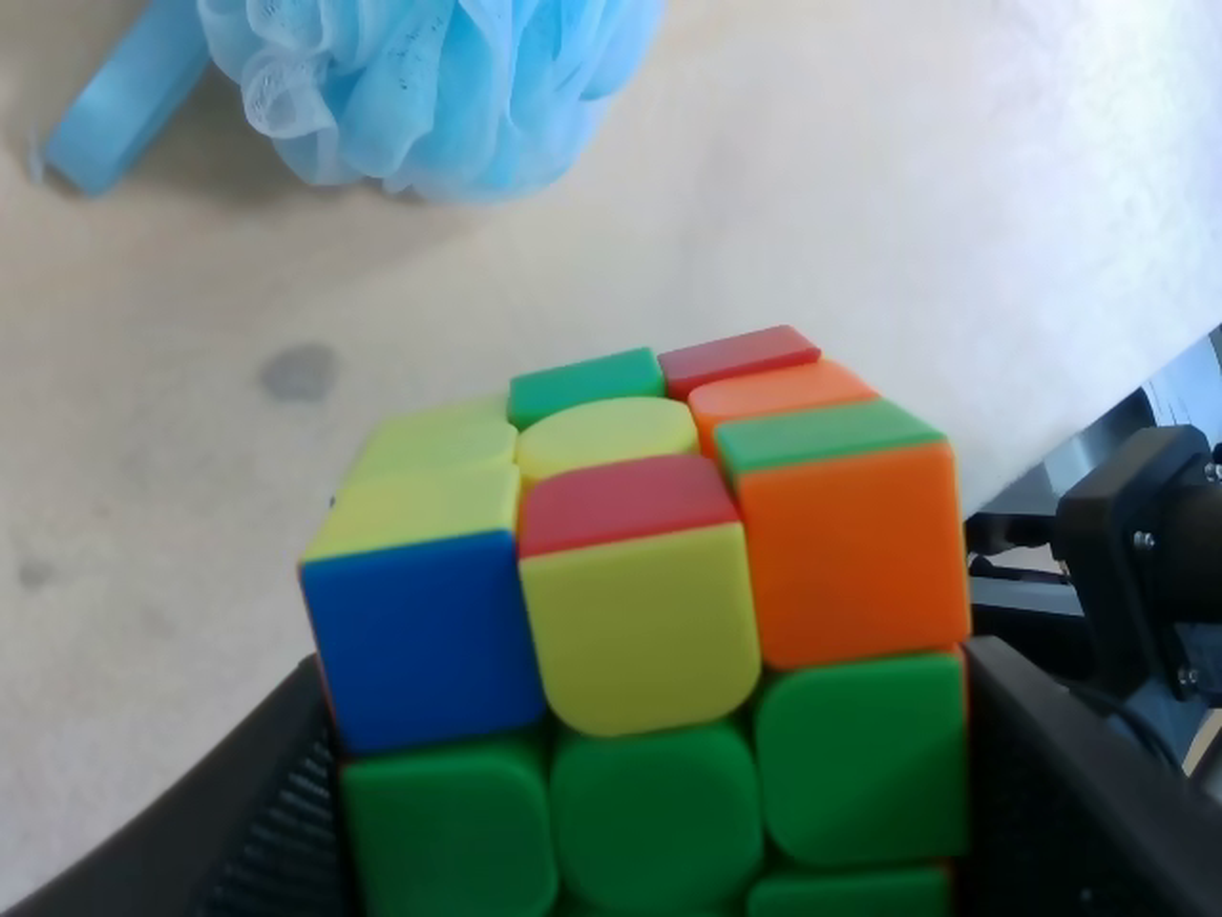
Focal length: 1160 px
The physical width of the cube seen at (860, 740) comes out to 0.7 in.
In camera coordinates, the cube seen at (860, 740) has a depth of 3.9 in.
